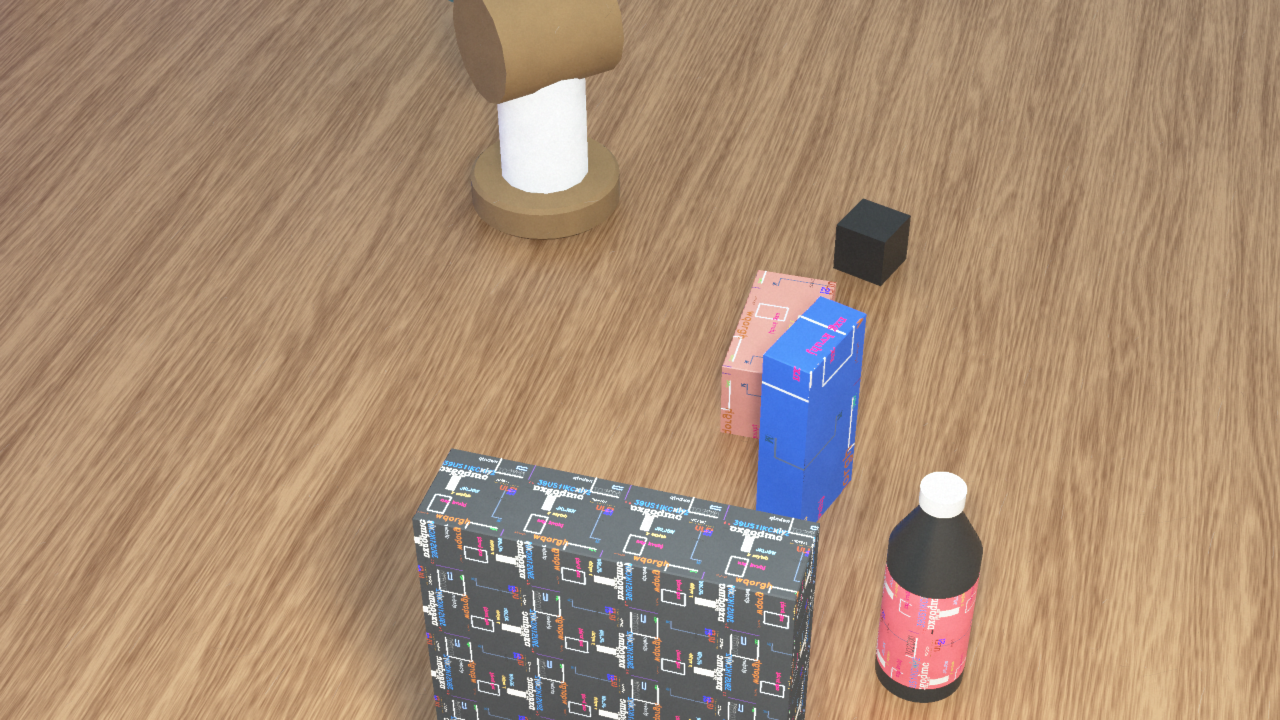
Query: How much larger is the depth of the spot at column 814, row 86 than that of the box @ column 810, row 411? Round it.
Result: Roughly 0.6 m farther from the camera.
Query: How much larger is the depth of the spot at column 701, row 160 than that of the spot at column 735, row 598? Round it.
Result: Roughly 0.9 m farther from the camera.
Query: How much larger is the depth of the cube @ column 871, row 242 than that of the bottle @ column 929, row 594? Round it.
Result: Roughly 0.4 m farther from the camera.
